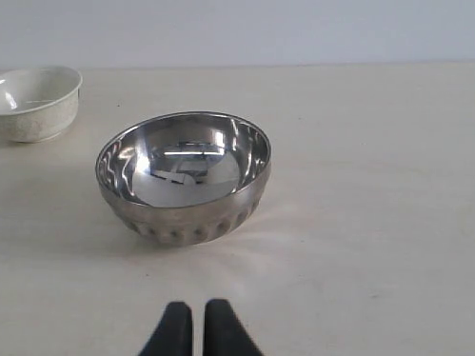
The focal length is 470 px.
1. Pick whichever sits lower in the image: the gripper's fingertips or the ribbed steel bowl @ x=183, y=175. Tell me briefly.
The gripper's fingertips are lower in the image.
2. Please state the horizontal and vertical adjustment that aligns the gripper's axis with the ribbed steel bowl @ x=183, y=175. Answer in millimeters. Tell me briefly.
It's 9 mm to the left and 36 mm down.
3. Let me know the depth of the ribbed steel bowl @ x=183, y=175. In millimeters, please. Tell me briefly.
Its depth is about 383 mm.
